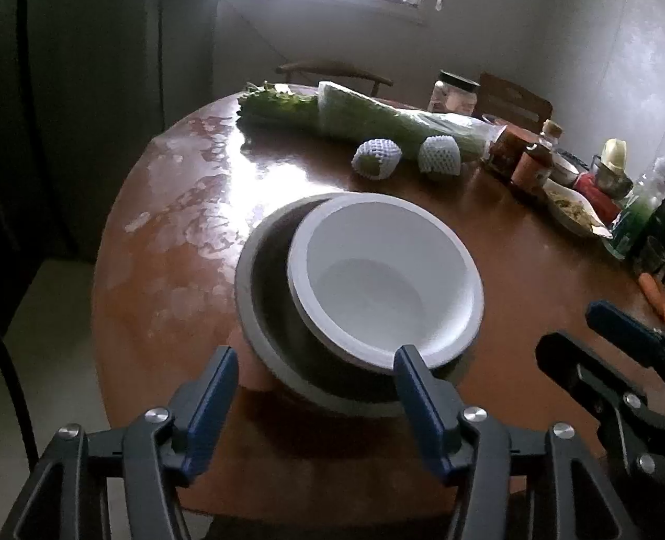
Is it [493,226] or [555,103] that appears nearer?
[493,226]

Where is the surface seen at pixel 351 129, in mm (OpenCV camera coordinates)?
(30, -208, 446)

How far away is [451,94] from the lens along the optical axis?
56.0 centimetres

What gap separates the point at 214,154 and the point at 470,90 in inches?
20.47

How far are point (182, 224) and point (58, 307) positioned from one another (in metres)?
1.094

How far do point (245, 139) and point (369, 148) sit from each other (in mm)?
185

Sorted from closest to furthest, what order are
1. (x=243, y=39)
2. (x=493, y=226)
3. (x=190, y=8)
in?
(x=493, y=226)
(x=190, y=8)
(x=243, y=39)

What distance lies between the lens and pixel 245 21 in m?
1.007

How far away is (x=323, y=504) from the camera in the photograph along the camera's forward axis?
15.1 cm

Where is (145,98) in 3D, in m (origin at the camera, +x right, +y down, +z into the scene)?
(-0.490, -0.457, 0.653)

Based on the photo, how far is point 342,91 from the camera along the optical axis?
0.414 metres

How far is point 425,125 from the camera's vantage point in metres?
0.428

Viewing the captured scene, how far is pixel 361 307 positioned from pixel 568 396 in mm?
232

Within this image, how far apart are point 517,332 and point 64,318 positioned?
131.3 cm

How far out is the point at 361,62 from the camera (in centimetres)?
118.9

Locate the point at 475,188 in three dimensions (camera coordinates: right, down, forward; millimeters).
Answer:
(228, -128, 463)

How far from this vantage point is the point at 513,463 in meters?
0.063

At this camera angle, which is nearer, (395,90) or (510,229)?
(510,229)

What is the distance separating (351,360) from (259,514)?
11.1cm

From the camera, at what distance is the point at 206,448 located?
0.076 meters

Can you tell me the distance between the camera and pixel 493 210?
428 mm

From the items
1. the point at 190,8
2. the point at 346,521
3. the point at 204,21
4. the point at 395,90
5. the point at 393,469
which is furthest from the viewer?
the point at 395,90

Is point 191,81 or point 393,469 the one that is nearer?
point 393,469
